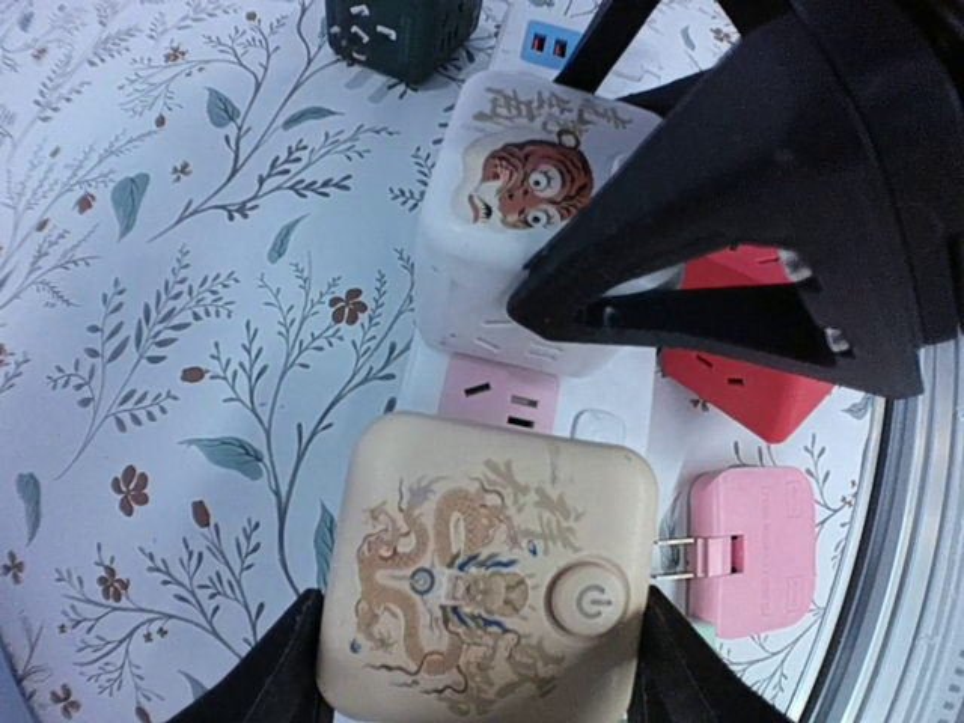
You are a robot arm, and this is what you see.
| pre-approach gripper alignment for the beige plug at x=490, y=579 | right 2 mm; up 21 mm |
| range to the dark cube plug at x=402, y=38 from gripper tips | 216 mm |
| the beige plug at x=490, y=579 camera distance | 77 mm |
